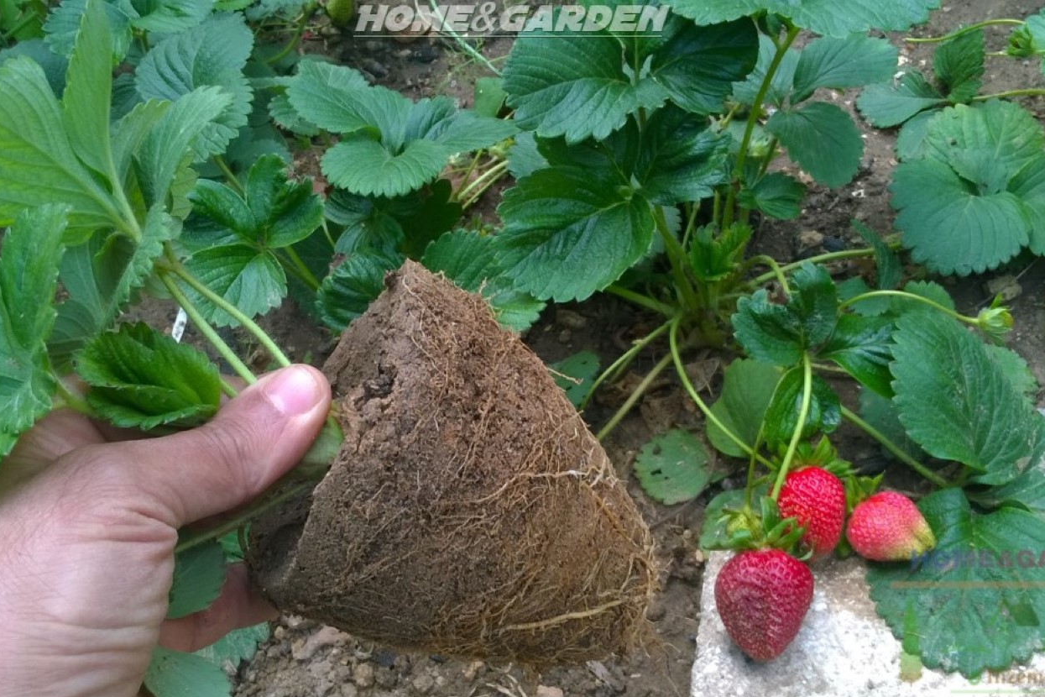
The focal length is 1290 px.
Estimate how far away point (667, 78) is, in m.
0.419
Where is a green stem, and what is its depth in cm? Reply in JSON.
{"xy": [763, 93], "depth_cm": 44.2}
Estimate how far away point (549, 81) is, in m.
0.422
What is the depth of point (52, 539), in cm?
29.6
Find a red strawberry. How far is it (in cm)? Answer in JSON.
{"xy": [763, 600], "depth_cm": 39.3}
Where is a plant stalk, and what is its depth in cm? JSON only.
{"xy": [796, 427], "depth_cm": 42.6}
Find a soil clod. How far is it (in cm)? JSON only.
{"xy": [462, 496], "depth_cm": 31.9}
